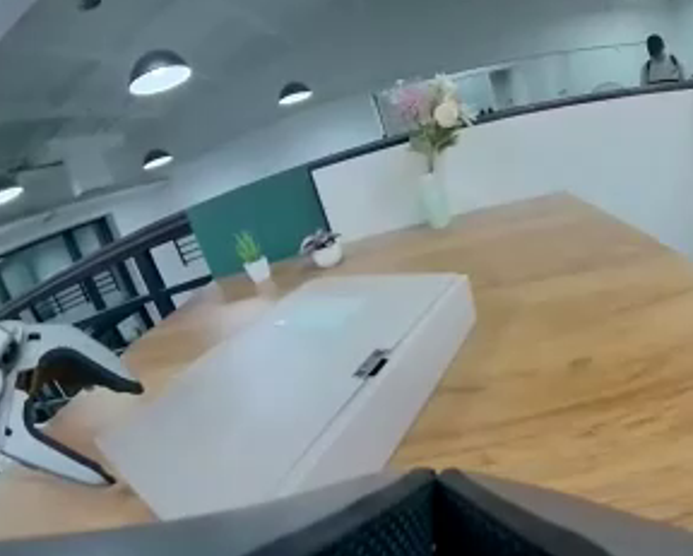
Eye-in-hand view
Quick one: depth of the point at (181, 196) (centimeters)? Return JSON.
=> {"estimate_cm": 675.8}
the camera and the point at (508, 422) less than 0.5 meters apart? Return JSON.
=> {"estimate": true}
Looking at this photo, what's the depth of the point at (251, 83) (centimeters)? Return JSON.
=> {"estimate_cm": 563.8}
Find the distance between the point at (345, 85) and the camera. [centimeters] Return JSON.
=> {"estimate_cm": 550.7}
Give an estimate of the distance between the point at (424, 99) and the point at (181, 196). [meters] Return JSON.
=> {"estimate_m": 7.018}
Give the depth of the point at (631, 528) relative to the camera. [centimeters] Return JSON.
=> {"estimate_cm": 5.3}
